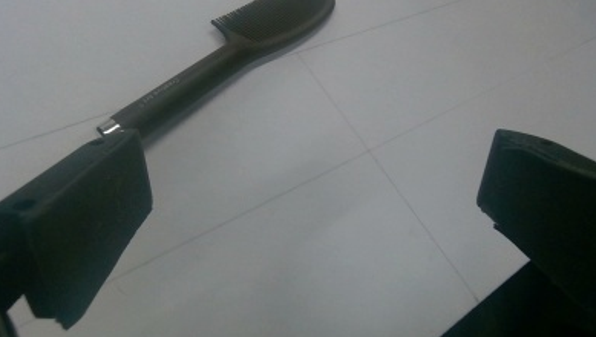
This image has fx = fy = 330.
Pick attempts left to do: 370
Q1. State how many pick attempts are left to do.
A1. 370 pick attempts

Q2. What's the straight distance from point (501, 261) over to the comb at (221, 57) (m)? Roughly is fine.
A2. ~0.22 metres

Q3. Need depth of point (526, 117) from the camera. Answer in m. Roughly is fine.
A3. ~0.26 metres

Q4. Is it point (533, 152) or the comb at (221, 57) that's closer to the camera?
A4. point (533, 152)

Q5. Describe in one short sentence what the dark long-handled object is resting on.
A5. The dark long-handled object is on a white surface marked with thin lines.

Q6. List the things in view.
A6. black toothed utensil, white lined surface, gripper jaws

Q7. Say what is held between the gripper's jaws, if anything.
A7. nothing, the jaws are open

